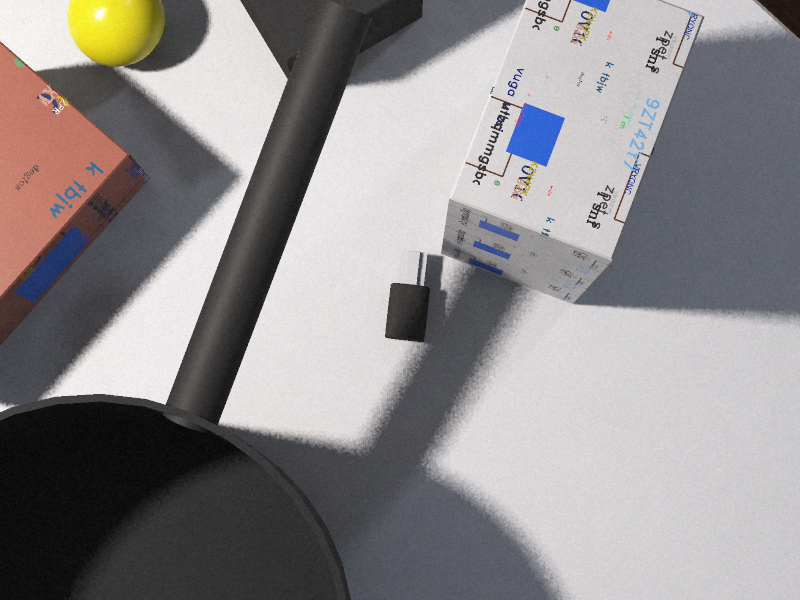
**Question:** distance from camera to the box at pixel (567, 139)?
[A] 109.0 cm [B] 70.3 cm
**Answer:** B

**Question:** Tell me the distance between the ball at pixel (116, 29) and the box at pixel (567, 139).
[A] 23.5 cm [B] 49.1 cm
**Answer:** A

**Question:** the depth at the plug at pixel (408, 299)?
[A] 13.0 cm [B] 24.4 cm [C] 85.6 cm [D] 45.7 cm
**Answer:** C

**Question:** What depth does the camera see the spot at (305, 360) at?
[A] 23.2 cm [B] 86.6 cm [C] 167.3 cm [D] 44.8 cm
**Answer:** B

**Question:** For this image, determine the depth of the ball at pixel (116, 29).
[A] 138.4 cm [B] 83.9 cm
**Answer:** B

